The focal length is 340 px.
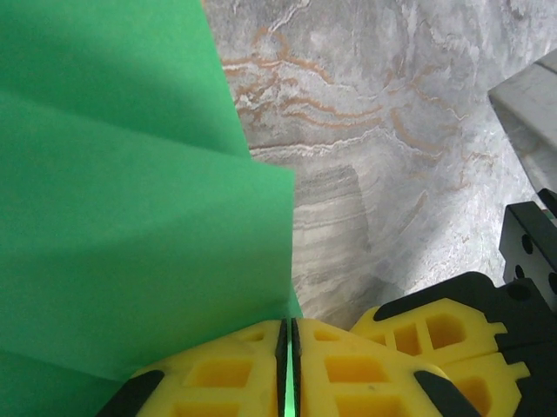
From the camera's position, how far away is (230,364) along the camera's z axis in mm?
69

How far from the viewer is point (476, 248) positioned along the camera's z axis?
235 millimetres

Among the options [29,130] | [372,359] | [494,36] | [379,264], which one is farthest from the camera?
[494,36]

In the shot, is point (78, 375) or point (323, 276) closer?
point (78, 375)

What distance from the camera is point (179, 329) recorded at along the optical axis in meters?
0.071

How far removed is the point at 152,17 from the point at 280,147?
0.120 ft

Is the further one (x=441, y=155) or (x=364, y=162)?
(x=441, y=155)

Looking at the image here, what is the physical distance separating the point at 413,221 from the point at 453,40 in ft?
0.237

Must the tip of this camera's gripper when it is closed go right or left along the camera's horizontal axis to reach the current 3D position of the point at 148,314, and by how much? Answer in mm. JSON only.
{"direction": "left", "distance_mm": 28}

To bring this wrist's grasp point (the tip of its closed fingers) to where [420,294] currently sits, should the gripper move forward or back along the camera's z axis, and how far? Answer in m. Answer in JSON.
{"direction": "forward", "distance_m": 0.021}

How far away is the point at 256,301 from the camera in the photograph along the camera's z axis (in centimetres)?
8.5

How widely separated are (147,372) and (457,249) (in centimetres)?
19.1

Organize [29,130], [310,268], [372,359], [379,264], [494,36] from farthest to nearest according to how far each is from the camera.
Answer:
[494,36], [379,264], [310,268], [372,359], [29,130]

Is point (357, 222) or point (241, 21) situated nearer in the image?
point (241, 21)

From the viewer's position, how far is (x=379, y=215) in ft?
0.398

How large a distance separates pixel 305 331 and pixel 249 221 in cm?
2.9

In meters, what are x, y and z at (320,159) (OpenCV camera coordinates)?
(0.010, -0.013, 0.090)

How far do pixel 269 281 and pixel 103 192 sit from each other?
4.6 centimetres

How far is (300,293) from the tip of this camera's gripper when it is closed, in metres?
0.013

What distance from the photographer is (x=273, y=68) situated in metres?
0.072

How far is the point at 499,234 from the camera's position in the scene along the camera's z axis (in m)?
0.275

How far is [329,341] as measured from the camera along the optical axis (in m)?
0.074

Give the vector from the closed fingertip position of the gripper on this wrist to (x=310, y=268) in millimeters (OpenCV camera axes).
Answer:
(7, -18, 6)

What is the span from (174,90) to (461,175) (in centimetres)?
16.1

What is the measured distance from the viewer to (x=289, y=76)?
75 millimetres

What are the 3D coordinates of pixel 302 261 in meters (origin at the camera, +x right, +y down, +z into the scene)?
(0.006, 0.015, 0.096)

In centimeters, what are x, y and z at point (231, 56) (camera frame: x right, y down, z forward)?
(-1.0, -2.9, 6.4)
